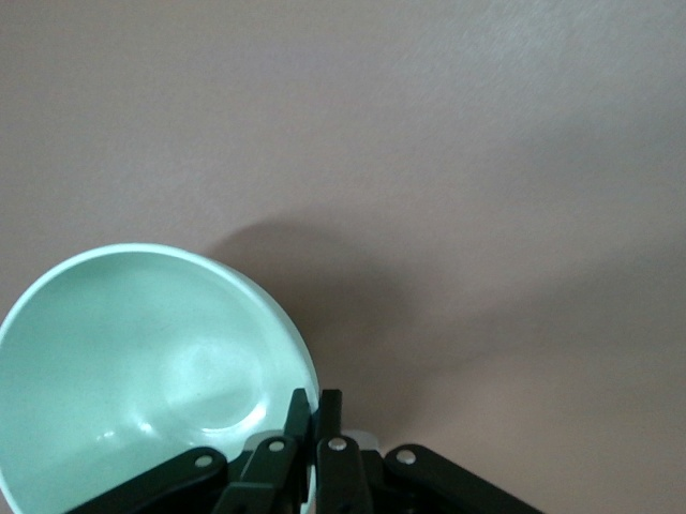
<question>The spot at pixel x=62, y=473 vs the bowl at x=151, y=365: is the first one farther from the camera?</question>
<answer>Nope</answer>
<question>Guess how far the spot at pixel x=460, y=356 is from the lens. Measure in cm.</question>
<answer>I'd estimate 20.6cm.</answer>
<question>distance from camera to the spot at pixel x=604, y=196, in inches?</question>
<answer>The spot at pixel x=604, y=196 sits about 7.2in away.</answer>
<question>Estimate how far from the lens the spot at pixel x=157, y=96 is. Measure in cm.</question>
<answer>Around 20.0cm.</answer>
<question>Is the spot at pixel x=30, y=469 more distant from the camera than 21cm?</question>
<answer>Nope</answer>
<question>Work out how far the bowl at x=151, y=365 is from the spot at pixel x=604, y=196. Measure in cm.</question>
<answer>21.7cm</answer>
